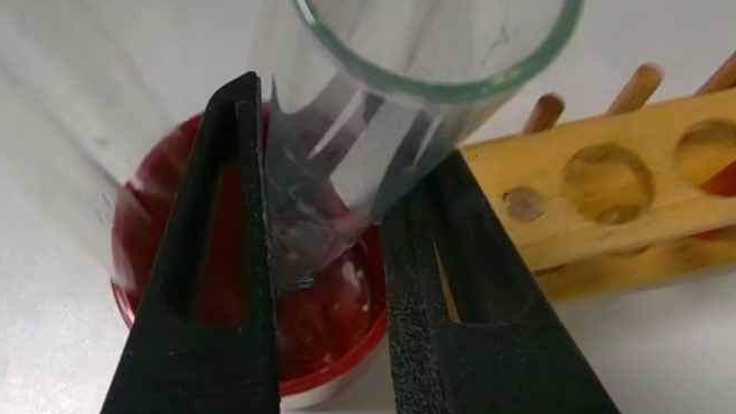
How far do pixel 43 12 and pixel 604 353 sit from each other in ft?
0.911

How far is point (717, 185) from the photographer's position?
0.679 ft

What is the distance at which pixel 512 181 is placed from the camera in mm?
201

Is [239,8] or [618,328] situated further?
[239,8]

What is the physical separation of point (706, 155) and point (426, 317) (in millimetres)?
151

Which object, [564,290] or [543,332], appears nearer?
[543,332]

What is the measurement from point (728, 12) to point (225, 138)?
0.276 m

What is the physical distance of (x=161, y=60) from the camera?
0.312 m

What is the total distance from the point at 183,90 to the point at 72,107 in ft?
0.169

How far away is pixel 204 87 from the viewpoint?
1.006 feet

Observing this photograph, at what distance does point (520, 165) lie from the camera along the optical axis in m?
0.203

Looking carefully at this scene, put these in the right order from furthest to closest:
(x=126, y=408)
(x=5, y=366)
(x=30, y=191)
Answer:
(x=30, y=191) > (x=5, y=366) > (x=126, y=408)

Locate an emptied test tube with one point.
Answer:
(405, 29)

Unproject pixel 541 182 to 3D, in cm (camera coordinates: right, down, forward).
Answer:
(4.5, -0.7, 20.1)

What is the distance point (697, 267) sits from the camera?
27.4cm

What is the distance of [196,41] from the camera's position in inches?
12.37

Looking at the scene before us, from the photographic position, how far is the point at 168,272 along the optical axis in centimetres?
8.8

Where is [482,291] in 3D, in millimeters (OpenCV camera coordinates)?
(13, 10, 92)
